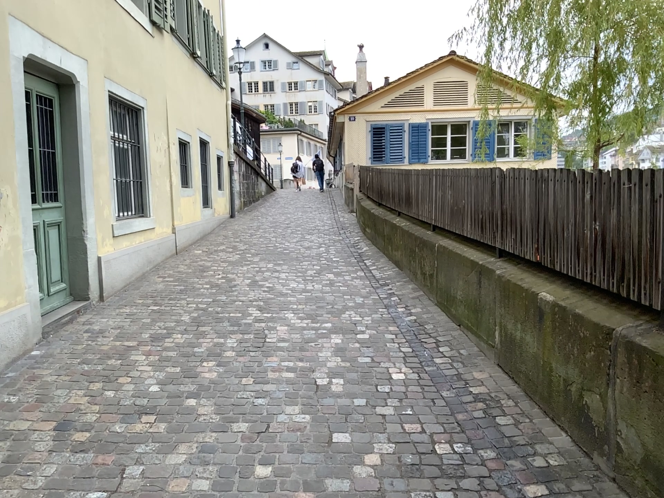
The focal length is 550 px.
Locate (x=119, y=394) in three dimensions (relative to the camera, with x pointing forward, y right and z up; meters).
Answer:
(3.32, -1.24, -0.87)

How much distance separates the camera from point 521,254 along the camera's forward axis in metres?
3.63

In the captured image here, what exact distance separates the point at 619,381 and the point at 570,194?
102 cm

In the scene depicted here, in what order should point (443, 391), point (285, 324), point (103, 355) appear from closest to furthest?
point (443, 391) → point (103, 355) → point (285, 324)

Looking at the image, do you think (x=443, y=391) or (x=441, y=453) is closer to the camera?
(x=441, y=453)

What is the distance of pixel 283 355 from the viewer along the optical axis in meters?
4.07

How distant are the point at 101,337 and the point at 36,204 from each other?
3.95 ft

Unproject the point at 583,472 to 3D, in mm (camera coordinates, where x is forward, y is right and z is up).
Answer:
(2531, 1179, -1021)

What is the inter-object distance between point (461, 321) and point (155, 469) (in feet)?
9.25

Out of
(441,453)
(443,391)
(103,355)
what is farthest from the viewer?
(103,355)

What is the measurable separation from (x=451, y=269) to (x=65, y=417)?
3249 millimetres

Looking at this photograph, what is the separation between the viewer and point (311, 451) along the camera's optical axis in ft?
8.96

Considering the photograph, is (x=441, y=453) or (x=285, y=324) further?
(x=285, y=324)

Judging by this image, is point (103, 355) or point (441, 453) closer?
point (441, 453)

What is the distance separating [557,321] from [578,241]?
1.43 feet

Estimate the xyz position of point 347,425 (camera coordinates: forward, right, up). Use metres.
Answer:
(3.01, 0.11, -0.96)

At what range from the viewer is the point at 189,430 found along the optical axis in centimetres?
291

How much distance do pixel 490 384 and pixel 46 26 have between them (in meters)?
4.65

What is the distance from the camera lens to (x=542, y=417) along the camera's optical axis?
3053mm

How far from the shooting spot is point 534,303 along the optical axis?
126 inches

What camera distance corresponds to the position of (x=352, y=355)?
4.09 metres

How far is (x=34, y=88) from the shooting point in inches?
179

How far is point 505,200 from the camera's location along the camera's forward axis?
3799 mm
